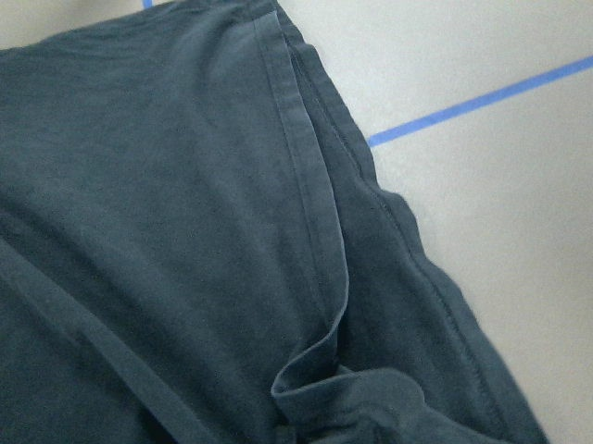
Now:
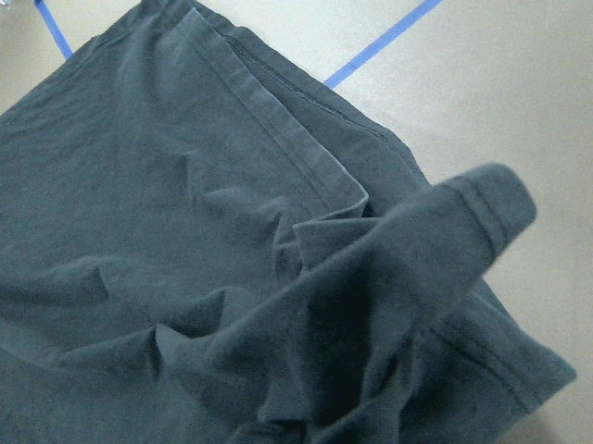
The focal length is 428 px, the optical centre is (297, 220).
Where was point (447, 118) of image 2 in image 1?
[512, 200]
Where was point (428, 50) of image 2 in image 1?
[509, 131]
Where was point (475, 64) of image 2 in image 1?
[553, 158]
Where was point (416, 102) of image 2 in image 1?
[485, 175]
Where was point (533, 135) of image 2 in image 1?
out of view
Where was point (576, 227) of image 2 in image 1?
out of view
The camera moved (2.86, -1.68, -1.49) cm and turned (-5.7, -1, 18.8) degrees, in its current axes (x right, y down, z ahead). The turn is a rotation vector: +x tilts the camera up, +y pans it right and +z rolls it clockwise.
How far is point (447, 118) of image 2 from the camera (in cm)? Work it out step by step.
Same point in image 1: (512, 200)
Lens distortion: small
With the camera's turn undone = (512, 200) rotated by (5.7, 1, -18.8) degrees = (500, 86)
Shift in x = 500 - 447 = 53 px
Pixels from centre = 500 - 297 = 203 px
Depth = (focal length × move right - pixels from centre × move ahead) / shift = (428 × 2.86 - 203 × (-1.49)) / 53 = (1224.08 - (-302.47)) / 53 = 1526.55 / 53 = 28.8 cm
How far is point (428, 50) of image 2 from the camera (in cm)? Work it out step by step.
Same point in image 1: (509, 131)
Lens distortion: small
With the camera's turn undone = (509, 131) rotated by (5.7, 1, -18.8) degrees = (477, 17)
Shift in x = 477 - 428 = 49 px
Pixels from centre = 477 - 297 = 180 px
Depth = (focal length × move right - pixels from centre × move ahead) / shift = (428 × 2.86 - 180 × (-1.49)) / 49 = (1224.08 - (-268.2)) / 49 = 1492.28 / 49 = 30.5 cm
